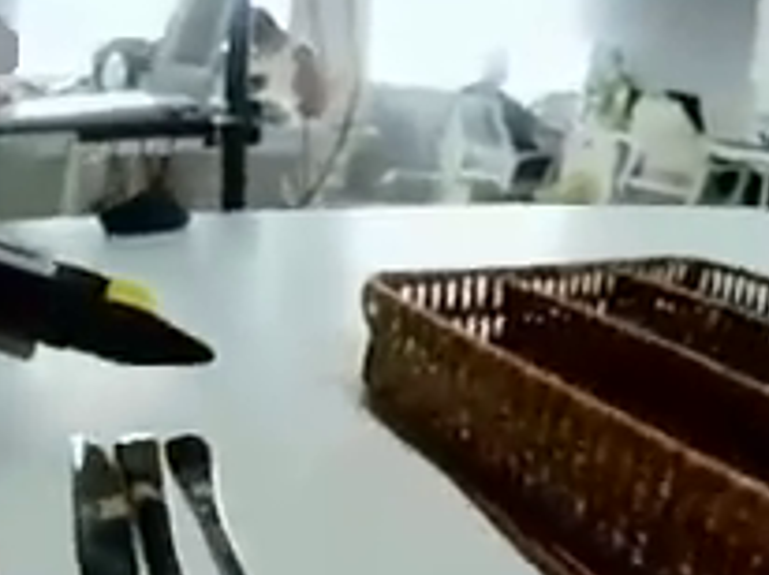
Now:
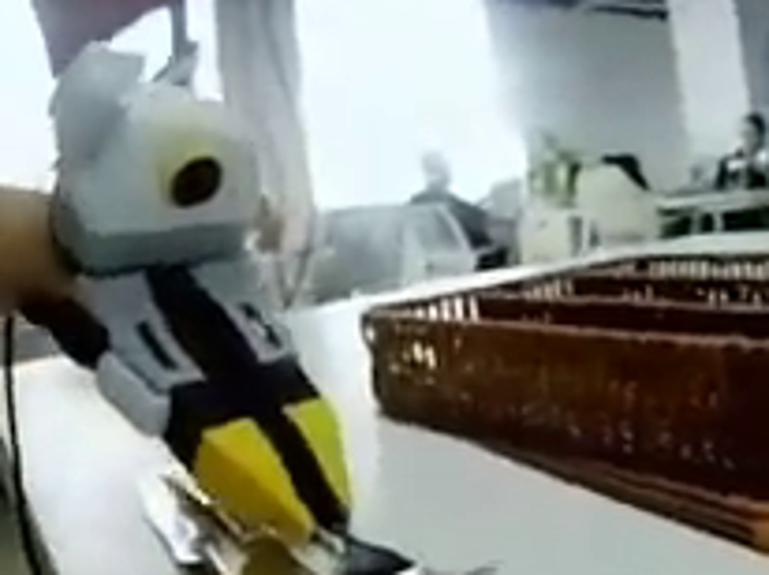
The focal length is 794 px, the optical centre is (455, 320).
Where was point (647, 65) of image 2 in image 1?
[729, 8]
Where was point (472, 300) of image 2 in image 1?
[498, 284]
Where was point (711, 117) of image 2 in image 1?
out of view
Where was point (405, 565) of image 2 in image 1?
out of view
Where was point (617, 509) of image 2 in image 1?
out of view
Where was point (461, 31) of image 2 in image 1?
out of view
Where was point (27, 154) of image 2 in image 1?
out of view
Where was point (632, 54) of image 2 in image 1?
out of view
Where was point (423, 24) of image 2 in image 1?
out of view
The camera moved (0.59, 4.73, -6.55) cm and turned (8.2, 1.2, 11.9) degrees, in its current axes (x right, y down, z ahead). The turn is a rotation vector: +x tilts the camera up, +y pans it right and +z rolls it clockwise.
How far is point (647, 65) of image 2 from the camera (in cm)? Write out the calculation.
In image 1: (729, 8)
Lens distortion: too large to triangulate
Depth: about 579.6 cm
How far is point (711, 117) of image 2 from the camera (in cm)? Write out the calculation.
In image 1: out of view, so can't triangulate
Depth: about 549.2 cm
